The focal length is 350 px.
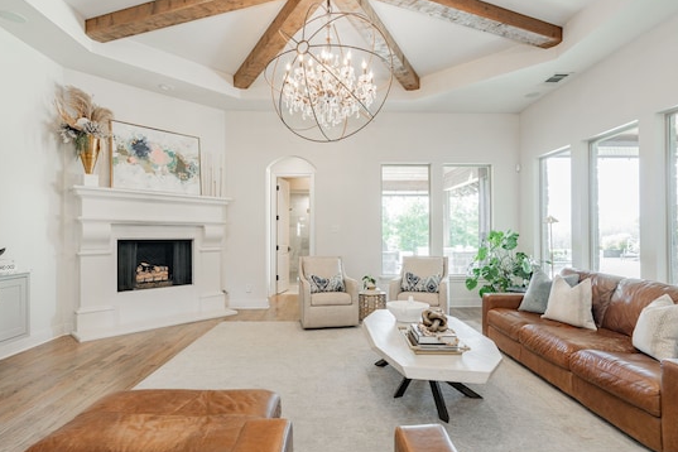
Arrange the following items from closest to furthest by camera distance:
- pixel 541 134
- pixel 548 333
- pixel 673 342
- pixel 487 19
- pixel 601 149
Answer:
pixel 673 342, pixel 548 333, pixel 487 19, pixel 601 149, pixel 541 134

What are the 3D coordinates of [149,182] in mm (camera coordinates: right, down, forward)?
(-2577, -590, 4773)

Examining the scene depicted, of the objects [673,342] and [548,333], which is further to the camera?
[548,333]

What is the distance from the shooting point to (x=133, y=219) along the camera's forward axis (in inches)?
177

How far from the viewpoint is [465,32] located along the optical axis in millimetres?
4014

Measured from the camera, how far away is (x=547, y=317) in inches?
128

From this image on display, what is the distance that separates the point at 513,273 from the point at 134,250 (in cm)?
533

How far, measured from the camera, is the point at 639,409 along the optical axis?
196 centimetres

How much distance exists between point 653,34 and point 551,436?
146 inches

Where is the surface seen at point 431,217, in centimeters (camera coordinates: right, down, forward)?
(153, -13, 585)

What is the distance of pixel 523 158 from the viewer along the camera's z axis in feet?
18.9

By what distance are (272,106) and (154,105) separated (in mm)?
1639

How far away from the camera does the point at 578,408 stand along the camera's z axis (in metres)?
2.41

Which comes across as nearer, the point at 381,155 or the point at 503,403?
the point at 503,403

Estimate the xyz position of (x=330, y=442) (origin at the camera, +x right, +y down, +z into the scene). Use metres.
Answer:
(-0.05, 1.25, 2.01)

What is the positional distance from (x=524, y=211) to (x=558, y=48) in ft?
8.33

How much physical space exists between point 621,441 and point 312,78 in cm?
337

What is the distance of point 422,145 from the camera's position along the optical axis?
5.82 metres

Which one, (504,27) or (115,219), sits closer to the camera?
(504,27)

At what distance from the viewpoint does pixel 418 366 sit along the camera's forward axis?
213 cm

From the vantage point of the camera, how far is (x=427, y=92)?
16.7 feet

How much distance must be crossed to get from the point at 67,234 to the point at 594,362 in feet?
17.6

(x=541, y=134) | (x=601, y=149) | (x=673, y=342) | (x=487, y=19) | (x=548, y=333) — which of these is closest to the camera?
(x=673, y=342)
